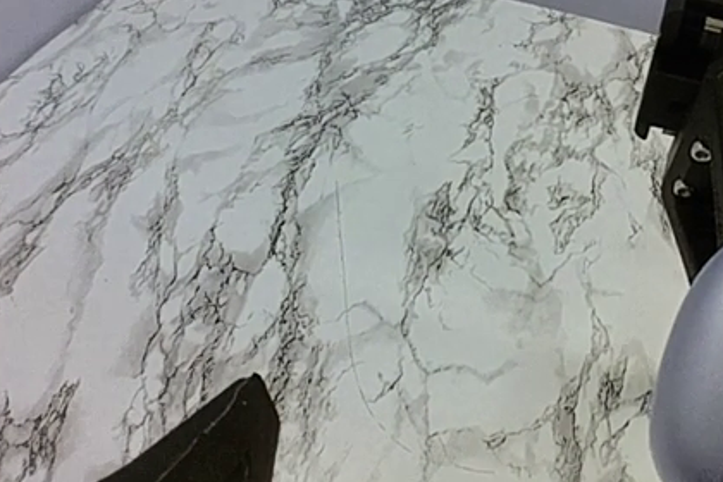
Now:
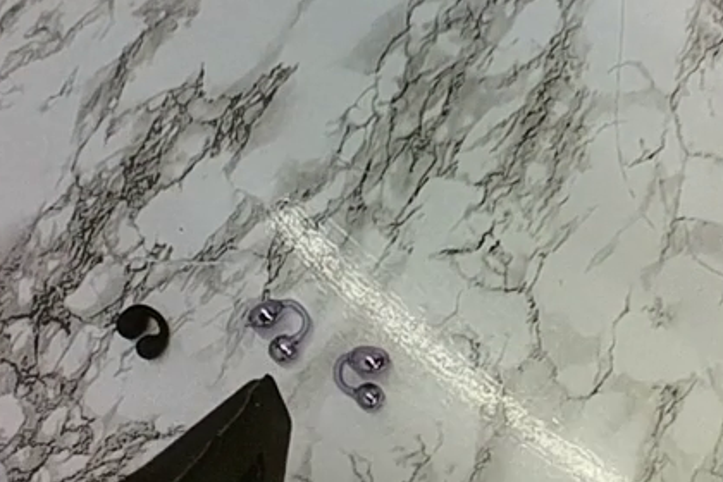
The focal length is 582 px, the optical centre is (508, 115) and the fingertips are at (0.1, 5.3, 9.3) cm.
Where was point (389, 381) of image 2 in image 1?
out of view
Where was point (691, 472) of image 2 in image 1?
out of view
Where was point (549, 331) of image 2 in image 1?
out of view
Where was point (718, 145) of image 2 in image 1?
[457, 354]
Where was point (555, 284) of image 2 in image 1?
out of view
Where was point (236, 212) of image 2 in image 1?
out of view
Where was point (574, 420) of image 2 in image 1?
out of view
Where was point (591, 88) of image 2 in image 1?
[324, 340]
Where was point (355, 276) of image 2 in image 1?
out of view
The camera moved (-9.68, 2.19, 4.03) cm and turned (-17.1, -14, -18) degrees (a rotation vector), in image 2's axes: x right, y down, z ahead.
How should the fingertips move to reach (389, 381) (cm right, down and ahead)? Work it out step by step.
In image 1: out of view, so can't triangulate
Depth ≈ 24.1 cm
Right of the camera ≈ -5.4 cm
Down from the camera ≈ 12.0 cm
Offset = (right, down, depth) - fingertips = (-5.4, 12.0, 24.1) - (0.1, 5.3, 9.3) = (-5.5, 6.7, 14.8) cm
Between the fingers? no
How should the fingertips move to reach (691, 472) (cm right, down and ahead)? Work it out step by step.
In image 1: out of view, so can't triangulate
Depth ≈ 23.5 cm
Right of the camera ≈ 8.8 cm
Down from the camera ≈ 17.2 cm
Offset = (right, down, depth) - fingertips = (8.8, 17.2, 23.5) - (0.1, 5.3, 9.3) = (8.7, 11.9, 14.2) cm
Between the fingers? no
